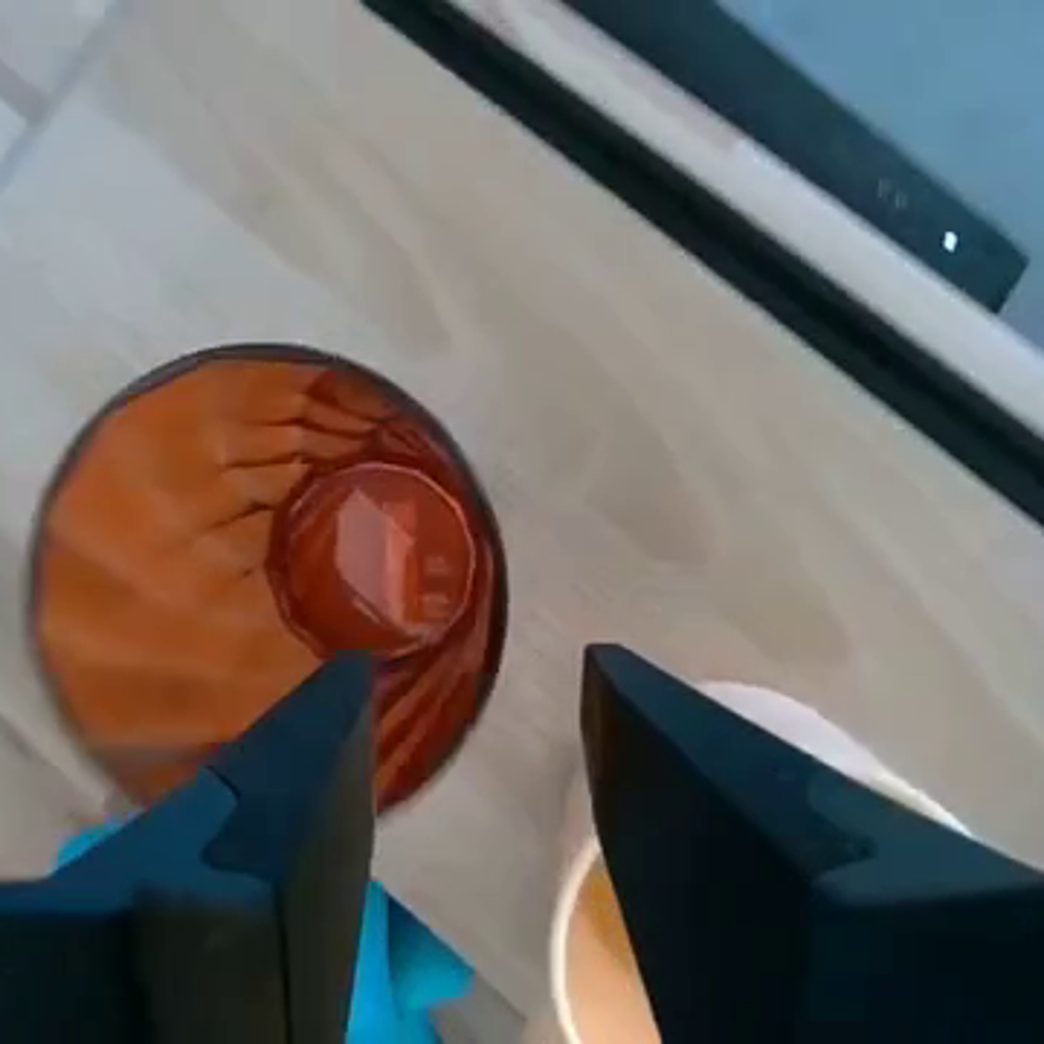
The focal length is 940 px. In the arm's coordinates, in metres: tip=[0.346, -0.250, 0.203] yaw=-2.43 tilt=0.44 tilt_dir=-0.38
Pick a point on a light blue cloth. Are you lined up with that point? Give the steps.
Light blue cloth: pixel (413, 972)
Spot straight below the gripper: (562, 605)
Gap right in the image ≈ -0.045 m
Gap up in the image ≈ -0.112 m
Image right, in the arm's axes = (cos(yaw), sin(yaw)) = (cos(-2.43), sin(-2.43)) = (-0.757, -0.653)
Image up, in the arm's axes = (-sin(yaw), cos(yaw)) = (0.653, -0.757)
Move = gap right * image right + gap up * image up = -0.045 * (-0.757, -0.653) + (-0.112) * (0.653, -0.757) = (-0.039, 0.114) m
Goal = tip + move = (0.346, -0.250) + (-0.039, 0.114) = (0.307, -0.136) m
Length of the move = sqrt((-0.039)^2 + 0.114^2) = 0.120 m
Lined up (within 0.02 m)? 0.120 >= 0.02, so no
